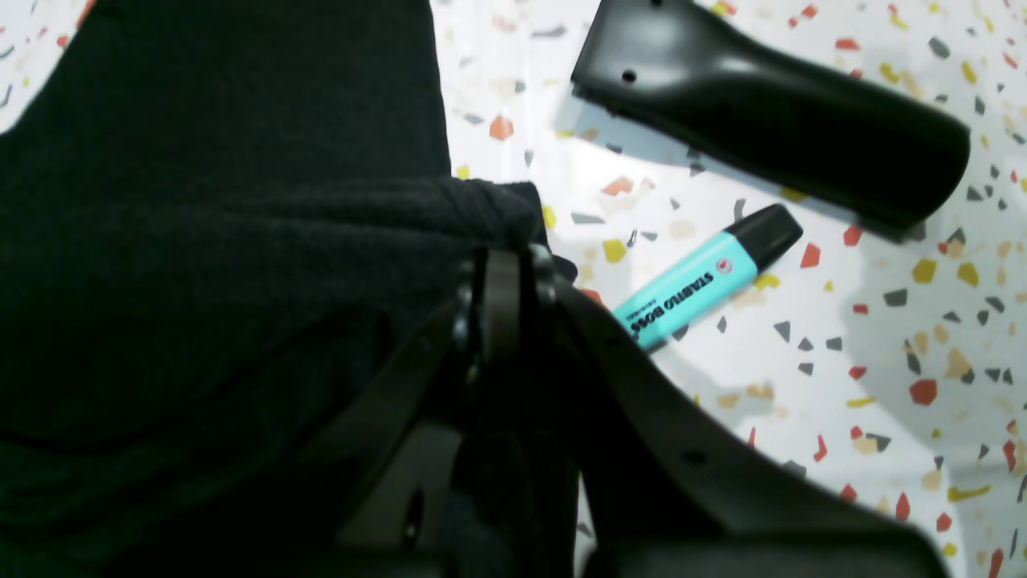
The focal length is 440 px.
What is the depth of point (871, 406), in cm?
21.0
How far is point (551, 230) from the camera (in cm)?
21.4
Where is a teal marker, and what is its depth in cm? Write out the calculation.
Location: (722, 267)
Endpoints: (694, 252), (726, 297)
Size in pixels = sqrt((726 - 694)^2 + (297 - 252)^2) = 55 px
Real size ≈ 2.5 cm
Distance from the camera = focal length * real size / size in pixels = 440 * 2.5 / 55 = 20.0 cm
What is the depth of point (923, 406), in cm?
20.9
